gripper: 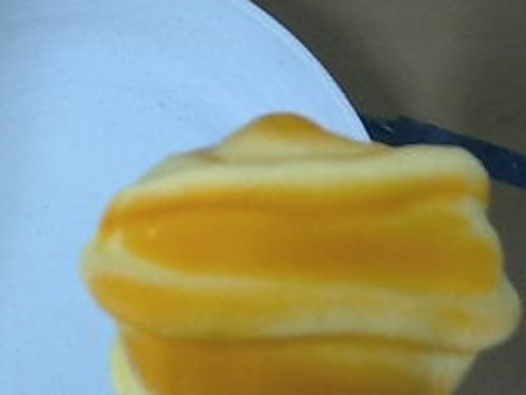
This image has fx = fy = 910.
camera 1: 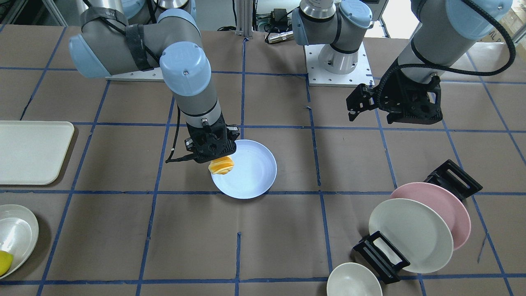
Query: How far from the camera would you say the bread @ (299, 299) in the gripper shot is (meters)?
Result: 0.120 m
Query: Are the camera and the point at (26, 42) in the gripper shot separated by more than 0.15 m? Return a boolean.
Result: true
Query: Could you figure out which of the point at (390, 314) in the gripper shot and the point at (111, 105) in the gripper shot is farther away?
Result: the point at (111, 105) in the gripper shot
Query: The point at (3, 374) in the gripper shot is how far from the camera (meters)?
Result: 0.306 m
